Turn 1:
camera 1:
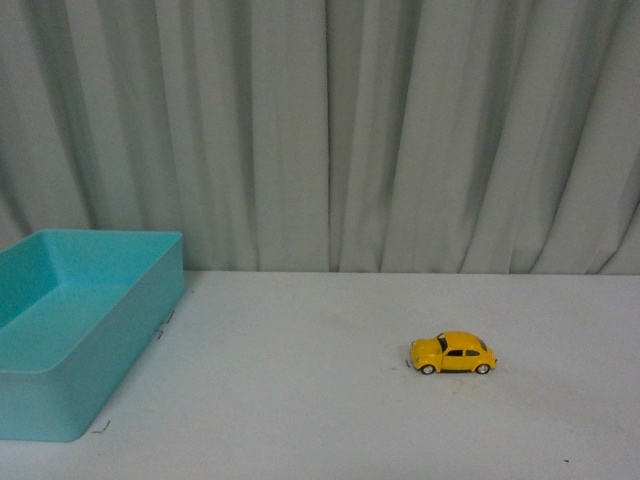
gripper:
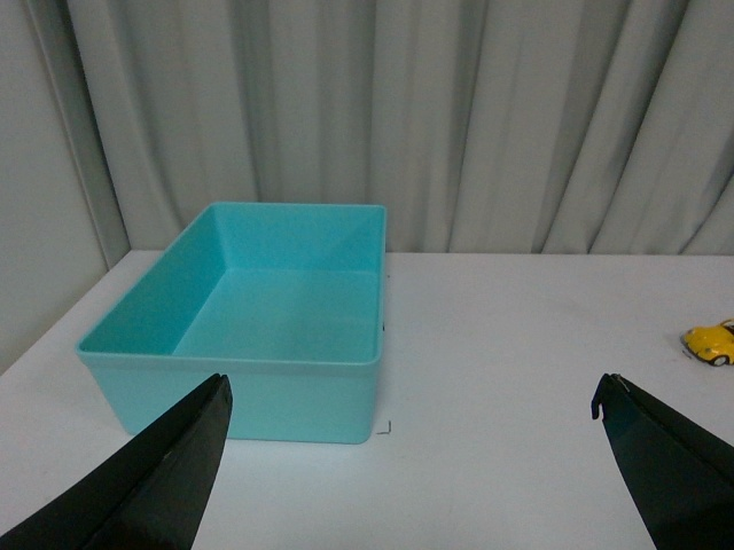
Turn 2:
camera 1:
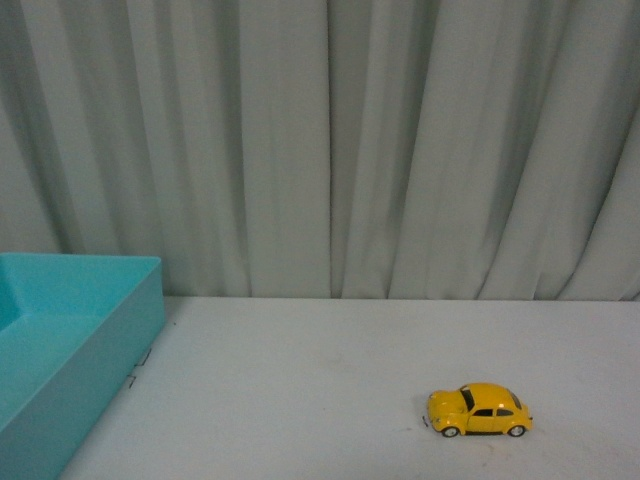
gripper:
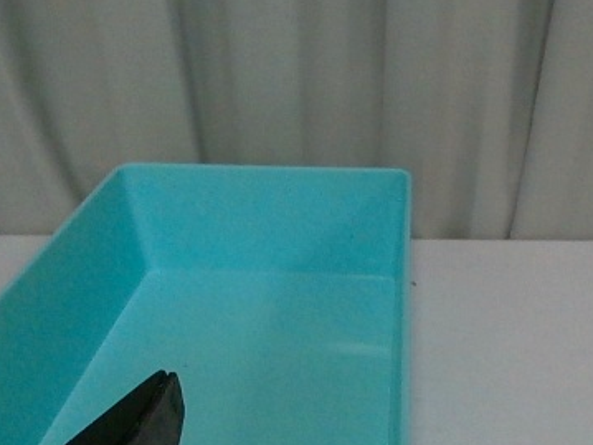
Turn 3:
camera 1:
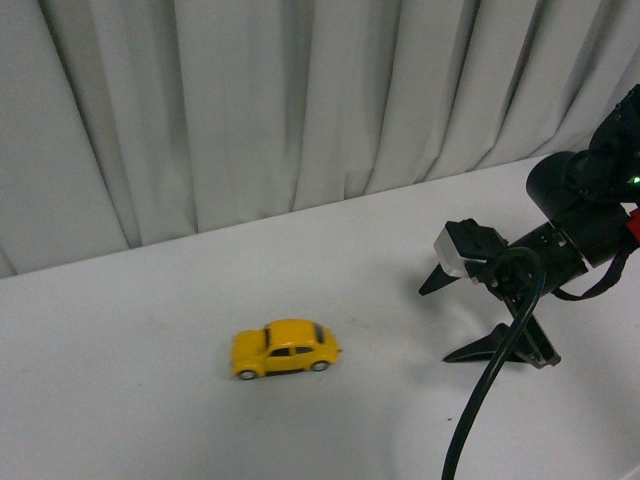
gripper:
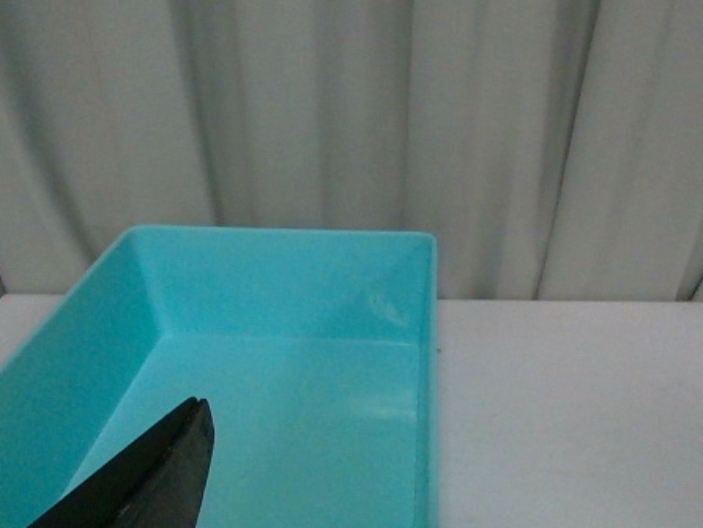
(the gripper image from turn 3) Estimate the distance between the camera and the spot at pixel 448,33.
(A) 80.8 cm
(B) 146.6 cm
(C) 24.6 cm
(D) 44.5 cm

(D) 44.5 cm

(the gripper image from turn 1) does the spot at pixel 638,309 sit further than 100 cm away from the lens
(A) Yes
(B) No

(B) No

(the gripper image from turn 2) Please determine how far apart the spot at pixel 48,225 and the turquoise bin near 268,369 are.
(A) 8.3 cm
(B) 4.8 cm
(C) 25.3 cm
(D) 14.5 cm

(C) 25.3 cm

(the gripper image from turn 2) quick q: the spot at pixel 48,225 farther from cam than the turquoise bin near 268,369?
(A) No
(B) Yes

(B) Yes

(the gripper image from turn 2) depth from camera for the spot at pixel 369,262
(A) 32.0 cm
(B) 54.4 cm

(B) 54.4 cm

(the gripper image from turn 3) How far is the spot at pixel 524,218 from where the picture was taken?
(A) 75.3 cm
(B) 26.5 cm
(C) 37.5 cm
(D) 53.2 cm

(D) 53.2 cm

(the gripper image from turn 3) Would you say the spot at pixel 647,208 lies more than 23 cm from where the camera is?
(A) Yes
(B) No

(A) Yes

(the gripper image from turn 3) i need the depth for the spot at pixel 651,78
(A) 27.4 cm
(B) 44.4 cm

(B) 44.4 cm

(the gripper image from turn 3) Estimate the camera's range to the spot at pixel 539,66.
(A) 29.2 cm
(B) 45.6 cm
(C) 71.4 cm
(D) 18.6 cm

(B) 45.6 cm

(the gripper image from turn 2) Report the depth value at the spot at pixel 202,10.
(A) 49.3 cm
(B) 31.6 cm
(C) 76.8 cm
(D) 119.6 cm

(A) 49.3 cm

